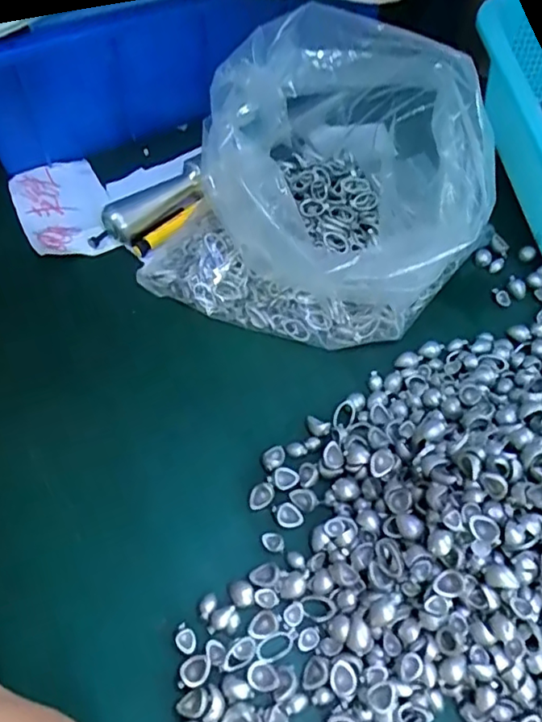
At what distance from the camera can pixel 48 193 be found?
35.3 cm

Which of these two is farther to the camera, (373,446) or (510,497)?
(373,446)

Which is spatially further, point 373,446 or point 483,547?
point 373,446

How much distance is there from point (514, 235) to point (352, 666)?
0.257m

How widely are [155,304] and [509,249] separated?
8.27 inches

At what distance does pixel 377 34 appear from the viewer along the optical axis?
28.3cm

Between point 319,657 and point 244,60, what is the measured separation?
27.3 centimetres

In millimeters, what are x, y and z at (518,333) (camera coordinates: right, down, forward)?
(134, -15, 318)

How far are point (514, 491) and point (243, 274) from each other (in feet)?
0.537

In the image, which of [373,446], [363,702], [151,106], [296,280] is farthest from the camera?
[151,106]

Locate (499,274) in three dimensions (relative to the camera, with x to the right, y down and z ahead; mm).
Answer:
(133, -50, 340)

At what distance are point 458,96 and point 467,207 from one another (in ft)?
0.175

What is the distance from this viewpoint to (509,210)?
0.358 metres

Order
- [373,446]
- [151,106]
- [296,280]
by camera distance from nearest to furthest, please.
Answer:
[373,446] < [296,280] < [151,106]

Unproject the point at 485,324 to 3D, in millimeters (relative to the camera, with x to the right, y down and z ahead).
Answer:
(118, -20, 324)

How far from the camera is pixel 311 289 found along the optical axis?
0.982 feet

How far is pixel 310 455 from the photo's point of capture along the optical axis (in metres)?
0.279

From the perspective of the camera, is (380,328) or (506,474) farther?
(380,328)

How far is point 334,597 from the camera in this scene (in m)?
0.244

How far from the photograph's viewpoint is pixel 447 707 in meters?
0.232

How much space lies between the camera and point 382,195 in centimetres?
31.4

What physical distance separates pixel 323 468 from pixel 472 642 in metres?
0.090

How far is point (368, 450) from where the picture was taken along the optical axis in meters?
0.268
